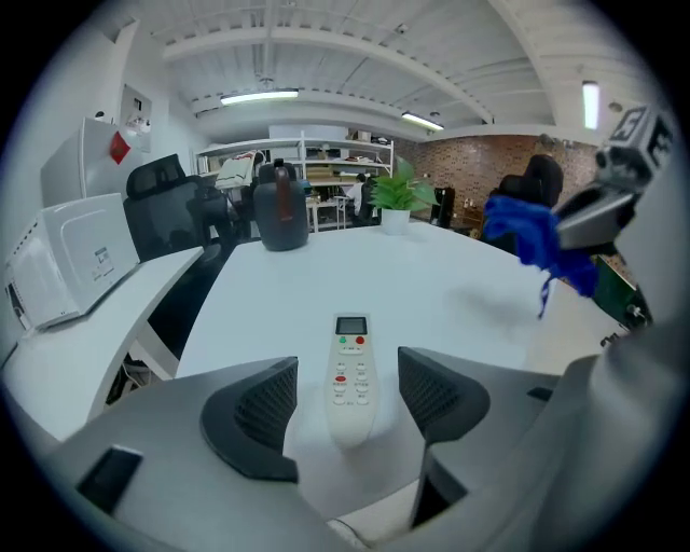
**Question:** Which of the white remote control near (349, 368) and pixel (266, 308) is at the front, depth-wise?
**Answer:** The white remote control near (349, 368) is the nearer one.

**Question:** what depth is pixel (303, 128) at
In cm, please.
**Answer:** Looks like 323.1 cm.

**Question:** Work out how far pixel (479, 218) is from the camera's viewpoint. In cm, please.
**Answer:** Roughly 307.8 cm.

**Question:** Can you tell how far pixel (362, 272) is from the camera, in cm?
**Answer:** I'd say 31.3 cm.

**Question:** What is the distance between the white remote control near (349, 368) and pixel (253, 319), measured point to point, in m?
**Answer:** About 0.152 m, straight-line.

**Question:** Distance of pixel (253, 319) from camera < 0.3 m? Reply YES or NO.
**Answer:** YES

